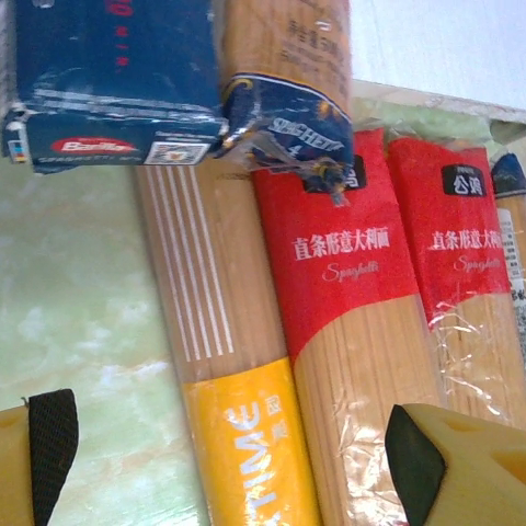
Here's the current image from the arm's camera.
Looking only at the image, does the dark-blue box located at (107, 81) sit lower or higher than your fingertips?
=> In the image, the dark-blue box located at (107, 81) appears higher than the fingertips.
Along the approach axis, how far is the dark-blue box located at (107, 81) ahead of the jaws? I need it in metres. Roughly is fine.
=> It's 0.08 m.
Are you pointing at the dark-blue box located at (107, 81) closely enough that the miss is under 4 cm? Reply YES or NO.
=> NO
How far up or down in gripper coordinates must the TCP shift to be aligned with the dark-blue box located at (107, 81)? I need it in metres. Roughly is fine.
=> The gripper should go 0.06 m up.
